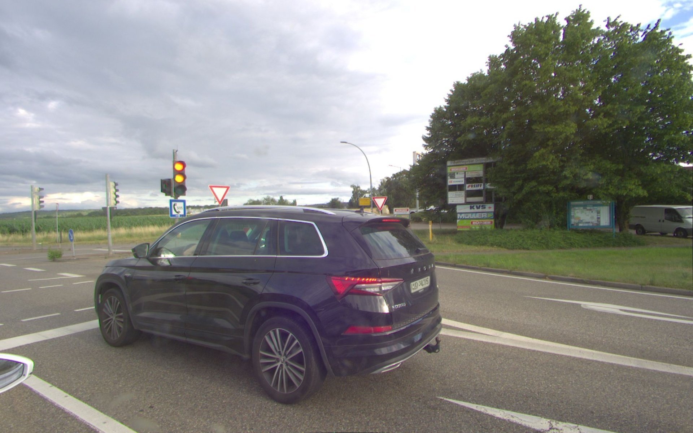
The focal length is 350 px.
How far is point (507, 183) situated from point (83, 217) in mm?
59858

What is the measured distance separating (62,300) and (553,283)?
11.1 m

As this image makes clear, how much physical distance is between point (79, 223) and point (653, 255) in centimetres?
5511

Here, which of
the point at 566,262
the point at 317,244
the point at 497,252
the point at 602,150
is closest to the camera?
the point at 317,244

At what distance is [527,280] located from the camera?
938 cm

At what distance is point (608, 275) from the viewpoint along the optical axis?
9.16 m

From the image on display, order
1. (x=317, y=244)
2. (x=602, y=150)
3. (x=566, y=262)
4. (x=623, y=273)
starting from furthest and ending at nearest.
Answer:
(x=602, y=150) > (x=566, y=262) > (x=623, y=273) > (x=317, y=244)

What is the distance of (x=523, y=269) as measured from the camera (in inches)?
414

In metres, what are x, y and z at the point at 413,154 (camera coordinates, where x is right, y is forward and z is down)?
(9.72, 51.41, -9.52)

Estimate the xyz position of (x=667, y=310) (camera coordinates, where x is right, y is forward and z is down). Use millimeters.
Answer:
(5672, 6265, 1477)

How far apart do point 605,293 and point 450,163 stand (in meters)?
19.0

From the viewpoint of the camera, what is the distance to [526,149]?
824 inches

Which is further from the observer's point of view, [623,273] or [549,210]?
[549,210]

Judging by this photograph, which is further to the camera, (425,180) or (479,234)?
(425,180)

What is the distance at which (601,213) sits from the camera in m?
19.0

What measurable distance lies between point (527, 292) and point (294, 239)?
6396 mm

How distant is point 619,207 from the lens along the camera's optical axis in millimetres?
21087

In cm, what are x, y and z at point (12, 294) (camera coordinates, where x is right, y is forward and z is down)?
(-736, 779, 152)

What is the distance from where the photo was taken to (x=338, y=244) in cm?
294

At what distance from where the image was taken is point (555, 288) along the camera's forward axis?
8.36 m

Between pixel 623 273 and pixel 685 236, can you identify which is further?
pixel 685 236

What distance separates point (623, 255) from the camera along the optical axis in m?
14.0

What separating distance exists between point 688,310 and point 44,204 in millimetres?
28824
